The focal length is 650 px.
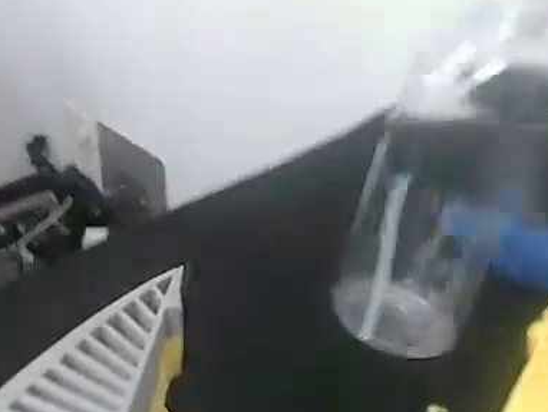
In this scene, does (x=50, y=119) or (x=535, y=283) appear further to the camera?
(x=50, y=119)

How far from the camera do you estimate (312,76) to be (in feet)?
2.882

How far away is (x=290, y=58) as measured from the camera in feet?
2.930

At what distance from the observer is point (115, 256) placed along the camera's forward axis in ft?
1.866

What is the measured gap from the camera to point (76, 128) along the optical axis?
4.752ft

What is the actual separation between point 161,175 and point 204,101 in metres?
0.246

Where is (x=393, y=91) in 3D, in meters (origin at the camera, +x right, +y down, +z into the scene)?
(0.147, -0.141, 0.795)

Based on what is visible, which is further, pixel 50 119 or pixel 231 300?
pixel 50 119

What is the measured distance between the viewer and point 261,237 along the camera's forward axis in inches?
23.56

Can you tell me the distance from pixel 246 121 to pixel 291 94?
12.1cm

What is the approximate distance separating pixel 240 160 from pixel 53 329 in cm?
59.9

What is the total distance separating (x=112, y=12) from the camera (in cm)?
117.1

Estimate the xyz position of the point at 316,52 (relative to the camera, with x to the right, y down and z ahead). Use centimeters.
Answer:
(5.6, -20.3, 85.3)

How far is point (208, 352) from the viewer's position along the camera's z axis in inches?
19.44

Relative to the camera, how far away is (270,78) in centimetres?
93.8

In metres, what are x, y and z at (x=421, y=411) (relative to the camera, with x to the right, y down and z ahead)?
(0.098, 0.137, 0.454)

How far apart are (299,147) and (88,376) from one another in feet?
2.832

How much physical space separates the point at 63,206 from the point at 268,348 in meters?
1.162

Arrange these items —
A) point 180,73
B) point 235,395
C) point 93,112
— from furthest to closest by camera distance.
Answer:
point 93,112
point 180,73
point 235,395

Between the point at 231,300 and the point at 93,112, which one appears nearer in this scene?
the point at 231,300

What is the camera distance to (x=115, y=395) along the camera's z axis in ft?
0.316

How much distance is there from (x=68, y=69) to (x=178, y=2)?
1.495 feet

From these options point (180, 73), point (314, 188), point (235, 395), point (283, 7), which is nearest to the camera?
point (235, 395)
